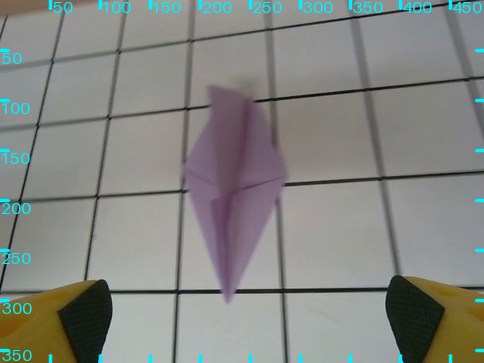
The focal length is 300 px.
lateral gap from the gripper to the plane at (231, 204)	Left: 1.3 centimetres
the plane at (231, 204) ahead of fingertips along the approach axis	18.3 centimetres
